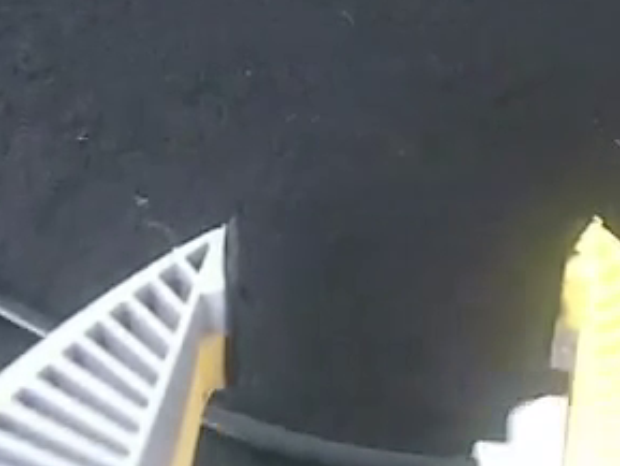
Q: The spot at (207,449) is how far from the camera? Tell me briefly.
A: 18.3 centimetres or so.
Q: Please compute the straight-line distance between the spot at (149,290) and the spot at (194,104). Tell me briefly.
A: That's roughly 9.8 centimetres.
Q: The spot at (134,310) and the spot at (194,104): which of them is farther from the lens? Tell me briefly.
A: The spot at (194,104), it's more distant.
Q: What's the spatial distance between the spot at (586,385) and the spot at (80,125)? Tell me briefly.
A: Roughly 12.9 centimetres in a straight line.
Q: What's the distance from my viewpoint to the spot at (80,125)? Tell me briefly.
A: The camera is 19.6 centimetres from the spot at (80,125).
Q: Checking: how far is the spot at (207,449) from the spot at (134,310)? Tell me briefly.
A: ~8.3 centimetres
